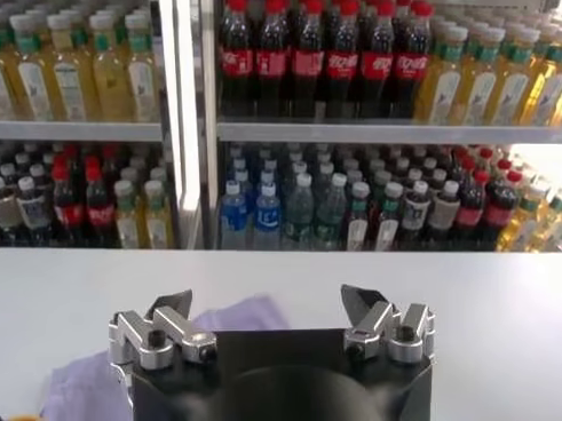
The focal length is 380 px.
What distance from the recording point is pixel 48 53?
71.1cm

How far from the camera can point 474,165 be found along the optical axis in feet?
3.160

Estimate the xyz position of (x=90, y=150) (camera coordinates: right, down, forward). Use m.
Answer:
(-0.482, -0.152, 0.921)

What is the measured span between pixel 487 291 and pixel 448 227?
2.245 feet

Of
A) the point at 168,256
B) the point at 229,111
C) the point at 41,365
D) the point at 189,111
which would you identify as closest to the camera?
the point at 41,365

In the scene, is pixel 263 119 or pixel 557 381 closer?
pixel 557 381

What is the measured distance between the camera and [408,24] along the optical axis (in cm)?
74.1

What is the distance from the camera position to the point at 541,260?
331mm

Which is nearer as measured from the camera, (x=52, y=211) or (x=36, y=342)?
(x=36, y=342)

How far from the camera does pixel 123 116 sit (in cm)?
77.5

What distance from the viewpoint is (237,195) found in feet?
2.872

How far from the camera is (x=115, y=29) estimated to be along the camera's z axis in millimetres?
708

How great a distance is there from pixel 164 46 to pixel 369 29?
40.3cm

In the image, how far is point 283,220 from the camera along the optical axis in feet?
3.011

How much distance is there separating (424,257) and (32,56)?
31.24 inches

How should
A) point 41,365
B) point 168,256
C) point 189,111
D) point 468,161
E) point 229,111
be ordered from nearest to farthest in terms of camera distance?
point 41,365 → point 168,256 → point 189,111 → point 229,111 → point 468,161

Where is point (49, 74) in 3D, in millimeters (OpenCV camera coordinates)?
(-464, -272, 721)

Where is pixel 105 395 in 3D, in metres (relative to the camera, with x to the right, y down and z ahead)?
(-0.094, 0.099, 0.194)

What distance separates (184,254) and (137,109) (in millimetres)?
568

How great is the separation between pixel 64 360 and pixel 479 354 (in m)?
0.253

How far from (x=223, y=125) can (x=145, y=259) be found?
0.520 metres

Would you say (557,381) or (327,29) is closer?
(557,381)

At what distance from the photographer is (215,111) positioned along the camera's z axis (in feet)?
2.485
